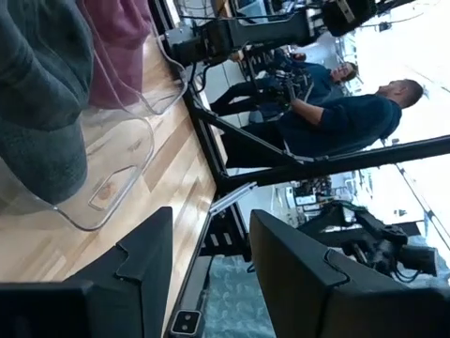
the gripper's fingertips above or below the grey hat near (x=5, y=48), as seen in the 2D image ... below
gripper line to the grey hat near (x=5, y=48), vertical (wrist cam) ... 2.5 inches up
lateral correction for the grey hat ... left
